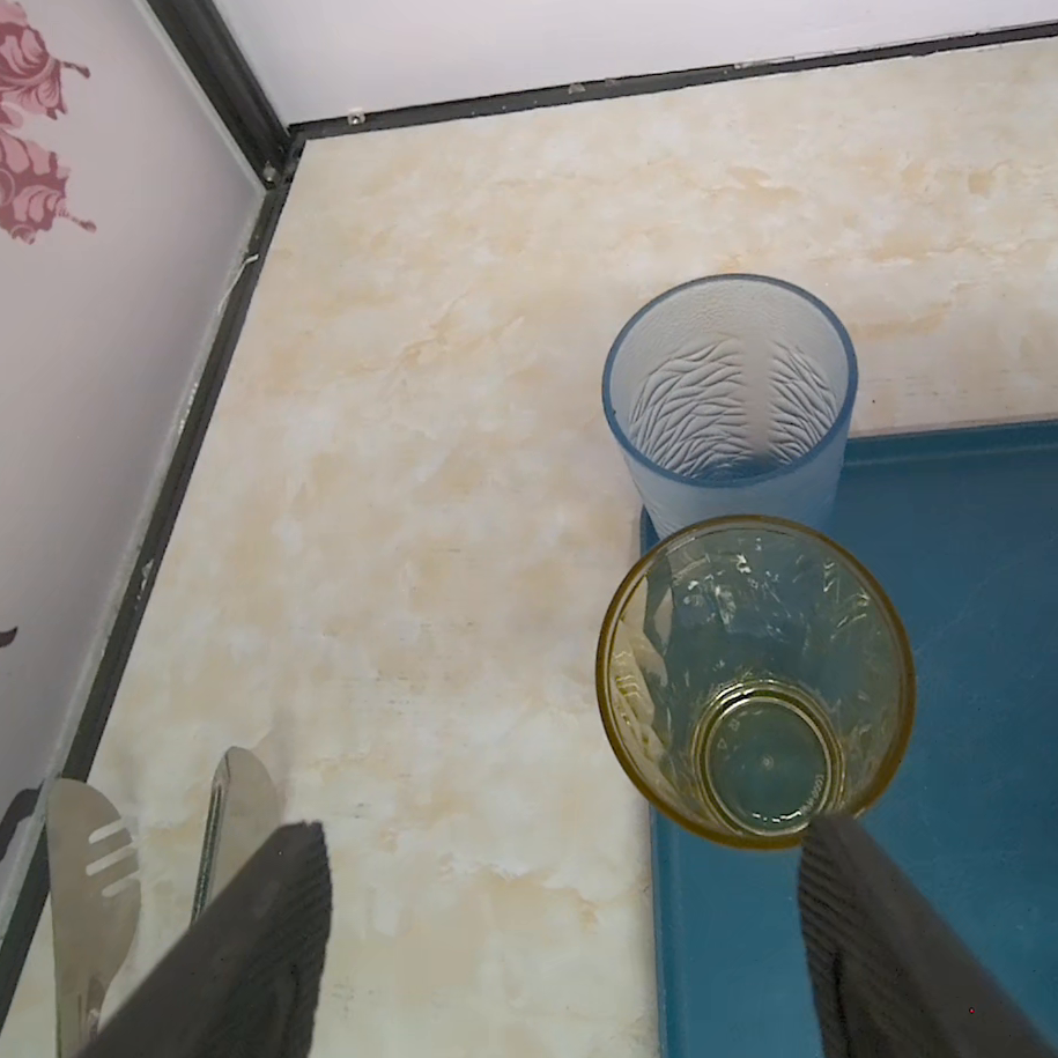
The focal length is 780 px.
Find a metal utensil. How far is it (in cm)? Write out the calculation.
Pixel: (91, 845)
Edge pixels: (52, 923), (136, 919)
Size in pixels = √((136 - 52)² + (923 - 919)²) = 84 px
Actual size ≈ 3.6 cm
Depth = focal length × actual size / size in pixels = 780 × 3.6 / 84 = 33.4 cm
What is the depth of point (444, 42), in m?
0.591
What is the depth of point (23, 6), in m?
0.455
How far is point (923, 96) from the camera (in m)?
0.504
